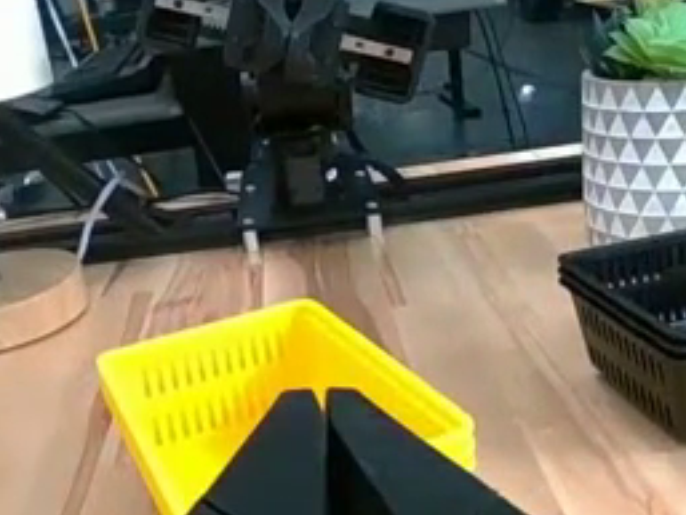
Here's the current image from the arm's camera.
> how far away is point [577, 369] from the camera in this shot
0.501 m
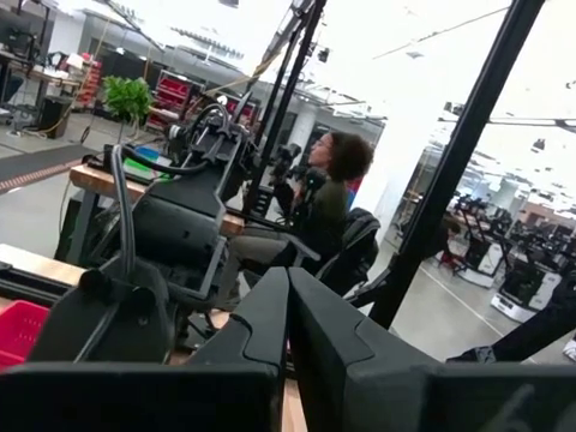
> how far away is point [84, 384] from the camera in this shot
0.032 m
